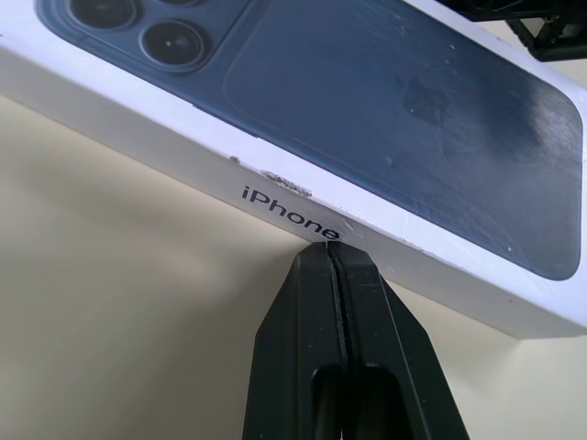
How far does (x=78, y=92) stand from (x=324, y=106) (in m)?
0.057

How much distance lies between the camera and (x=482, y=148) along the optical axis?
4.02 inches

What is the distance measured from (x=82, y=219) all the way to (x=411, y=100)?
9.6 cm

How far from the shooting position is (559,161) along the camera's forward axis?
10.8cm

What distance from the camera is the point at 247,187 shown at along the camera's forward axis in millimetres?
89

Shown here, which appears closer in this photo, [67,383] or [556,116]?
[67,383]

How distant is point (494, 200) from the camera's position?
3.74 inches

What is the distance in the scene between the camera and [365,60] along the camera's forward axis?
0.103 metres

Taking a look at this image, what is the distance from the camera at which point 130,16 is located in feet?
0.286

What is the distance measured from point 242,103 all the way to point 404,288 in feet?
0.227

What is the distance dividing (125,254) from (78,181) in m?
0.024

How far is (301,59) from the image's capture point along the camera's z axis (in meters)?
0.096

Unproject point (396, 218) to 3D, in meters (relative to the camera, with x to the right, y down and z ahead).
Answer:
(0.024, -0.001, 0.085)

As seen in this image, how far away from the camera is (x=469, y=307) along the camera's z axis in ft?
0.342

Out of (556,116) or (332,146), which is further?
(556,116)

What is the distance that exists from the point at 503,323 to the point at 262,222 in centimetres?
7.8

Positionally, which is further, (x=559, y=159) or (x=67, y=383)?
(x=559, y=159)

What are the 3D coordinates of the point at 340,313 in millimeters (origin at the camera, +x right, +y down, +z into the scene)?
(8, 17, 66)

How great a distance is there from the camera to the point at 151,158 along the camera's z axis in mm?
96

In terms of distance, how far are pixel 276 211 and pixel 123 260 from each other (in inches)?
1.67

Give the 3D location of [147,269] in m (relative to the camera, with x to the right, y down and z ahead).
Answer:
(-0.039, 0.013, 0.095)
